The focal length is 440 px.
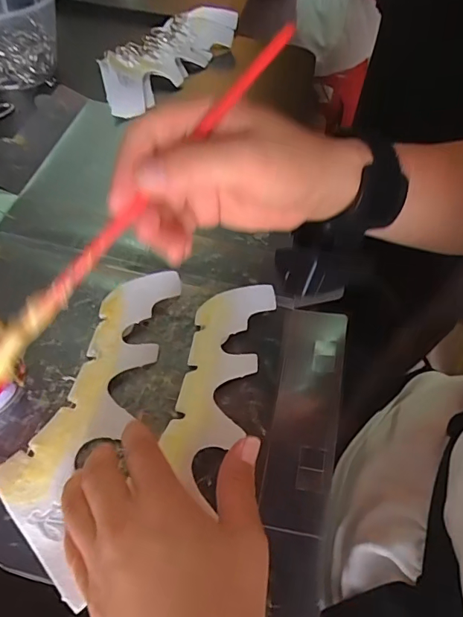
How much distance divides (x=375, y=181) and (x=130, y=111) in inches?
12.96

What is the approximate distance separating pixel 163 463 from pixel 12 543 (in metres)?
0.109

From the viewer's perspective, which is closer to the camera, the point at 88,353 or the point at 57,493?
the point at 57,493

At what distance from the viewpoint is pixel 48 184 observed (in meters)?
0.423

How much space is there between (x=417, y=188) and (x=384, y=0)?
46.2 cm

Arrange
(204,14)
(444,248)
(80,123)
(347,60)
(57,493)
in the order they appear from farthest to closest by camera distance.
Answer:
1. (347,60)
2. (204,14)
3. (80,123)
4. (444,248)
5. (57,493)

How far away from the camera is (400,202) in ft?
0.850

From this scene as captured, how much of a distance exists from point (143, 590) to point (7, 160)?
0.388 m

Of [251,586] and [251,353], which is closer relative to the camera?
[251,586]

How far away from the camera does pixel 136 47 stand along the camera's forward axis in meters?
0.541

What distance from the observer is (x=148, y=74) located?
0.505 m

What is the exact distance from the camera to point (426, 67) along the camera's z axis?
2.403 feet

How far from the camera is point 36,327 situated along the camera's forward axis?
0.211 m

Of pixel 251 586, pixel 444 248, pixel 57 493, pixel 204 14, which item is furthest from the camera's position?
pixel 204 14

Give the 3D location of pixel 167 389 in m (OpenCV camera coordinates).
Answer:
(-0.046, 0.058, 0.314)

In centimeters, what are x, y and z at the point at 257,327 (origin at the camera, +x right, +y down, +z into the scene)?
(2.0, 1.5, 34.5)

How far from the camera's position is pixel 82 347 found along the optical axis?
1.074 feet

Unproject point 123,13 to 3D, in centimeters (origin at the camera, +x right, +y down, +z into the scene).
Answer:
(-14.6, -39.9, 59.1)

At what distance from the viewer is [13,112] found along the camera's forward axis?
0.480 m

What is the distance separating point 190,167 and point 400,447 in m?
0.272

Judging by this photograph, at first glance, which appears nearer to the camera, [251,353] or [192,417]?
[192,417]

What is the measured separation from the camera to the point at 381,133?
0.924m

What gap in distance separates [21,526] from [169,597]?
0.436 feet
